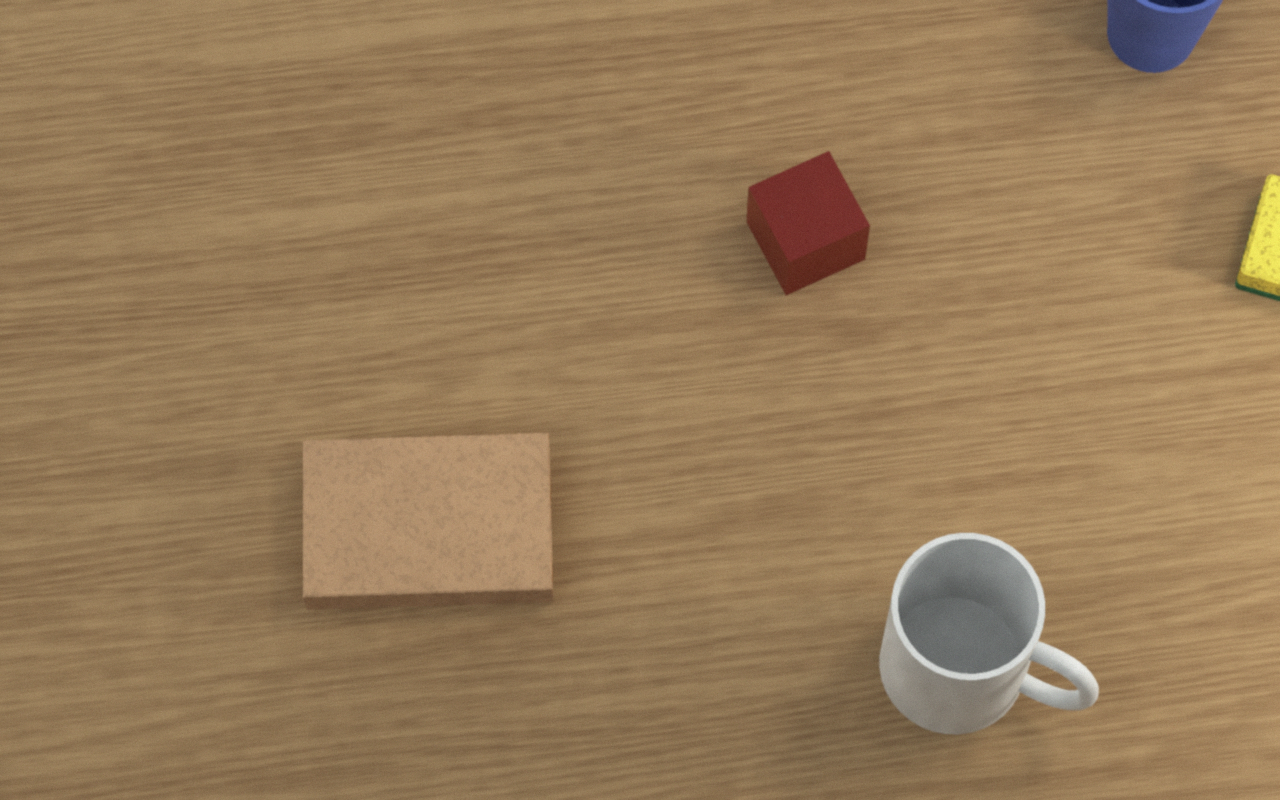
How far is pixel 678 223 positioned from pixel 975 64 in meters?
0.18

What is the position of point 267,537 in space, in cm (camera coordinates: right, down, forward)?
(-19.1, 7.0, 188.2)

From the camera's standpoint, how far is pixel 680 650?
73.25 inches

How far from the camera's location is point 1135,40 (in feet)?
6.34

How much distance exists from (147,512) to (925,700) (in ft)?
1.35

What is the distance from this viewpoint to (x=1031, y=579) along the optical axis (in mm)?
1769

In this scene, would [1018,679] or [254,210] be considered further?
[254,210]

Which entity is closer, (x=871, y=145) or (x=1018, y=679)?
(x=1018, y=679)

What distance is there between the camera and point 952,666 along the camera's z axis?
6.079 feet

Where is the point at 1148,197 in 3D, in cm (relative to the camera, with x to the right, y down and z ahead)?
(26.9, -10.7, 194.5)

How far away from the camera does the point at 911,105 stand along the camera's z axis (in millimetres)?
1964

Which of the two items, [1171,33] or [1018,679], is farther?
[1171,33]

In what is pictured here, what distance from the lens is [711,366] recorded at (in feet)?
6.28

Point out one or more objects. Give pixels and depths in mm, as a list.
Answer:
- box (427, 521): 1860 mm

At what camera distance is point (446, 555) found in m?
1.85

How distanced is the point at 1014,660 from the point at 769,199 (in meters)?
0.29

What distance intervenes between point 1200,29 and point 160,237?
557 mm

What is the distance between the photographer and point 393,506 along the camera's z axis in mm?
1863
